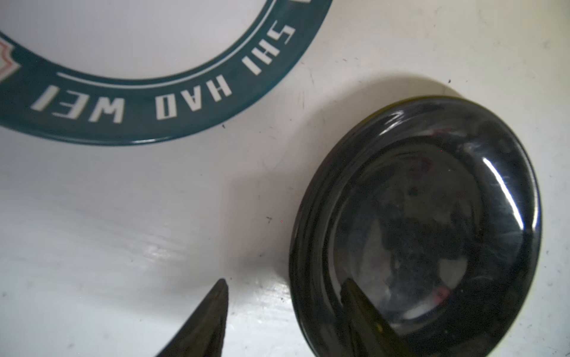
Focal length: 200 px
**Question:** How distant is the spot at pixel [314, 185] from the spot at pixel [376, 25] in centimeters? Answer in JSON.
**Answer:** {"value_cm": 8.5}

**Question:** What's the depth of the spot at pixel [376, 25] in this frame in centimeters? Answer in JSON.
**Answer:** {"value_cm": 10.5}

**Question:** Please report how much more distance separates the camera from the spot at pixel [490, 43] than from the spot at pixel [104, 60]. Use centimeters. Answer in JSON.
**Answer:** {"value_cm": 4.0}

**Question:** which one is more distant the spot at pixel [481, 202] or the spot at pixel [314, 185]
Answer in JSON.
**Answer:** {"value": "spot at pixel [481, 202]"}

